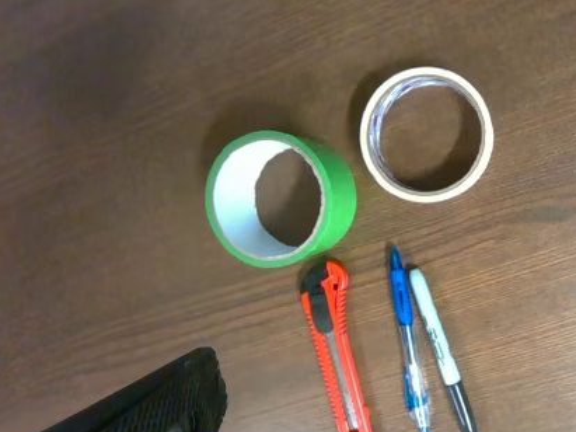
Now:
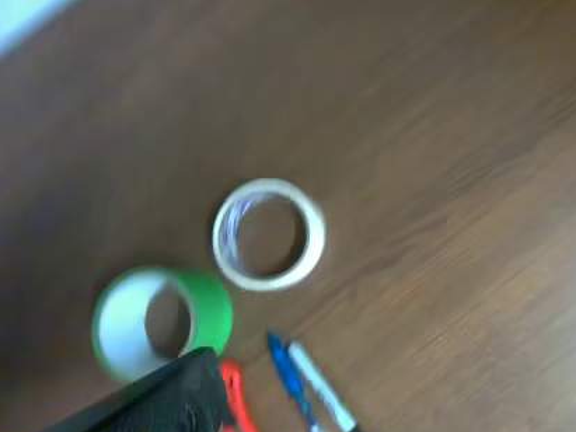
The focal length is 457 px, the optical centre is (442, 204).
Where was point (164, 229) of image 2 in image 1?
[303, 85]
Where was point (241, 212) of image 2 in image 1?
[401, 96]
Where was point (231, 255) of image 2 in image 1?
[375, 144]
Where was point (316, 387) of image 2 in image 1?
[428, 326]
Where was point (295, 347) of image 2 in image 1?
[416, 274]
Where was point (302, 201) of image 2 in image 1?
[478, 107]
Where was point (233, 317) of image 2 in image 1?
[356, 214]
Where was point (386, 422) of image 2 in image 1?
[493, 386]
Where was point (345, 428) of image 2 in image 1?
[446, 379]
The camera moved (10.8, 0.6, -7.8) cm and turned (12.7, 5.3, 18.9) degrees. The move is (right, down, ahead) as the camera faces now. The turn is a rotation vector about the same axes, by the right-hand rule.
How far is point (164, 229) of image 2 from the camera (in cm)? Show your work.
Match in image 1: (303, 85)
Lens distortion: small
With the camera's turn undone = (303, 85) rotated by (-12.7, -5.3, -18.9) degrees = (244, 243)
Shift in x = 244 - 164 = 80 px
Pixels from centre = 244 - 442 = -198 px
Depth = (focal length * move right - pixels from centre * move ahead) / shift = (457 * 10.8 - (-198) * (-7.8)) / 80 = (4935.6 - 1544.4) / 80 = 3391.2 / 80 = 42.4 cm
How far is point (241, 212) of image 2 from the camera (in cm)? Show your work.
Match in image 1: (401, 96)
Lens distortion: small
With the camera's turn undone = (401, 96) rotated by (-12.7, -5.3, -18.9) degrees = (344, 222)
Shift in x = 344 - 241 = 103 px
Pixels from centre = 344 - 442 = -98 px
Depth = (focal length * move right - pixels from centre * move ahead) / shift = (457 * 10.8 - (-98) * (-7.8)) / 103 = (4935.6 - 764.4) / 103 = 4171.2 / 103 = 40.5 cm
